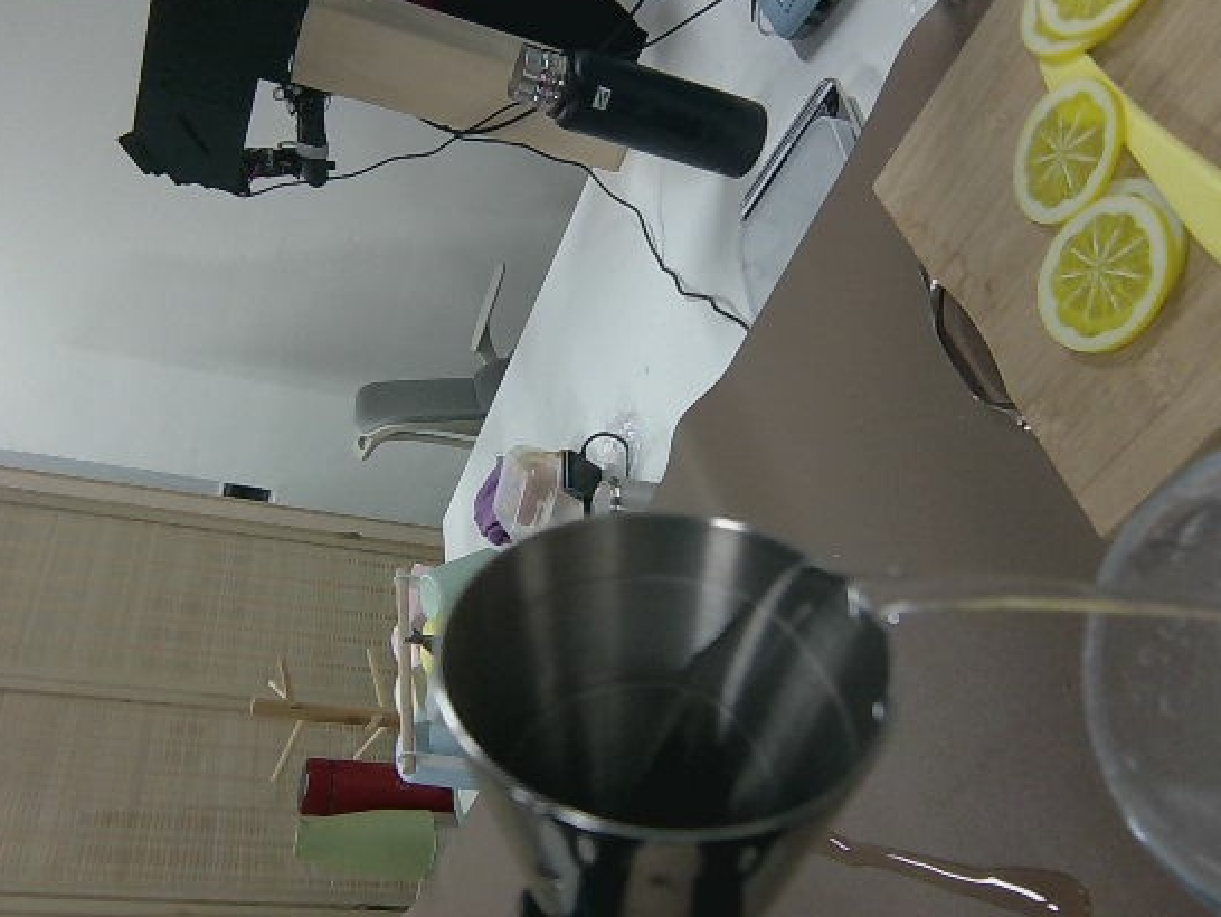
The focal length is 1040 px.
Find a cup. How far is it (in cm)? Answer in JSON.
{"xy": [660, 698], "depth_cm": 23.0}
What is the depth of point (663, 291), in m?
1.07
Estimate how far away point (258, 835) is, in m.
1.82
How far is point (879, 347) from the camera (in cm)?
54.1
